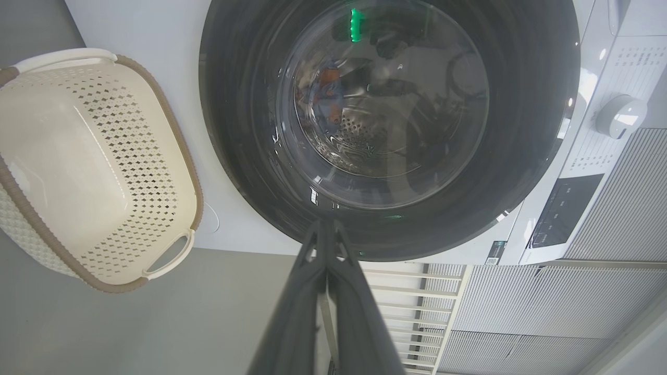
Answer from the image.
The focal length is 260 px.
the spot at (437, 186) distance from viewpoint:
38 cm
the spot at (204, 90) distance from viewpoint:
33 cm
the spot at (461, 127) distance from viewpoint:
34 cm
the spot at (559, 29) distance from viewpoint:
24 cm
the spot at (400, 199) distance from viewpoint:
41 cm
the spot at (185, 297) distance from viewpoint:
59 cm
